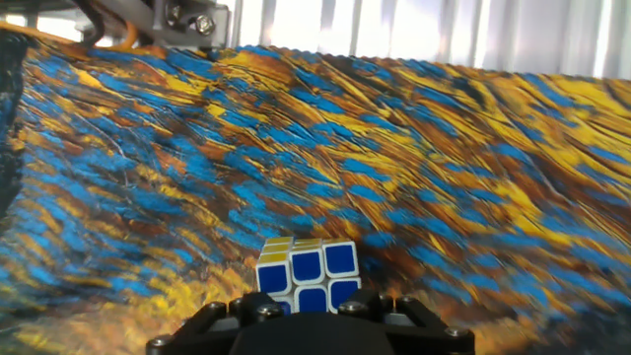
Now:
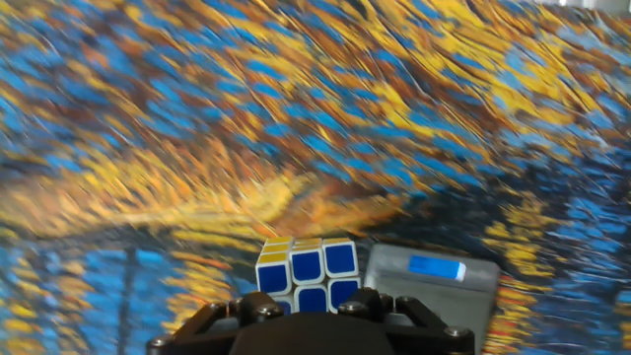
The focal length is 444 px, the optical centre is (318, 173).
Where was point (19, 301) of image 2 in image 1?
out of view
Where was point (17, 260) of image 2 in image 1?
out of view
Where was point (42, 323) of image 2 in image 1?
out of view
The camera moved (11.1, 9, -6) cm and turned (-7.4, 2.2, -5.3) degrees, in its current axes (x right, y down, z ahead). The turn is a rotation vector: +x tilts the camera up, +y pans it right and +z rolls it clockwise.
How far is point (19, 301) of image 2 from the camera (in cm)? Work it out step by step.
In image 1: out of view, so can't triangulate
Depth ≈ 37.3 cm
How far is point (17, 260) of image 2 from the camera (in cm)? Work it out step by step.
In image 1: out of view, so can't triangulate
Depth ≈ 36.9 cm
